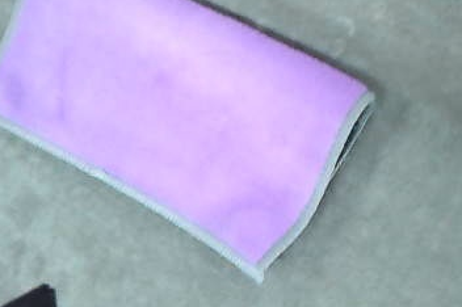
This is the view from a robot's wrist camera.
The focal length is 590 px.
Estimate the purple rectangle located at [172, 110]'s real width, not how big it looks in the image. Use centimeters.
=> To fit around the purple rectangle located at [172, 110], the fingers should spread 12 centimeters.
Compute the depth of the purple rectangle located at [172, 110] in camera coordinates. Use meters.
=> From the viewpoint of this photo, the purple rectangle located at [172, 110] is 0.35 meters away.
